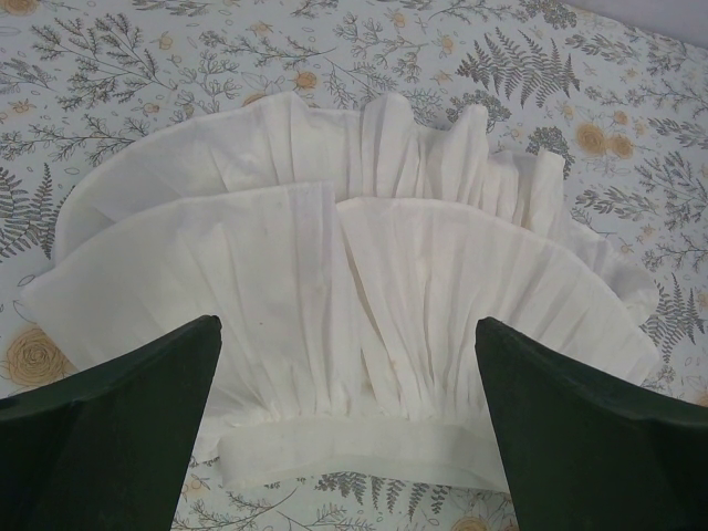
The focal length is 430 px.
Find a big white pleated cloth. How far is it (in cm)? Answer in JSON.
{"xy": [350, 301], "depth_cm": 31.8}
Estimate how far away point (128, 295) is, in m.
0.310
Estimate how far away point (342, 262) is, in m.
0.324
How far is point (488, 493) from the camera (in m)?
0.362
